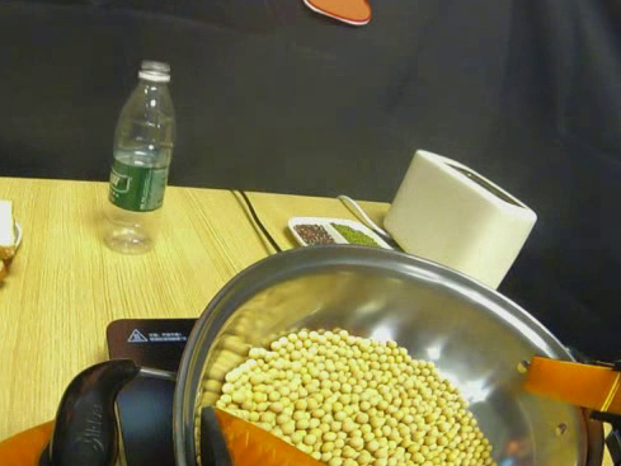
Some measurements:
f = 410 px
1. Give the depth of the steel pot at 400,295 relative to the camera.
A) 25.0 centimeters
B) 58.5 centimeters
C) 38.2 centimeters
A) 25.0 centimeters
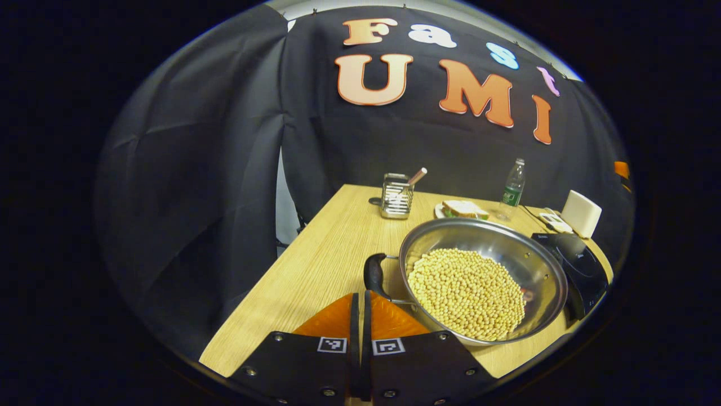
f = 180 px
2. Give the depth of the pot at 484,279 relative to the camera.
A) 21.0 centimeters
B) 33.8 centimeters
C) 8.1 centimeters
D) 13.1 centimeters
A) 21.0 centimeters
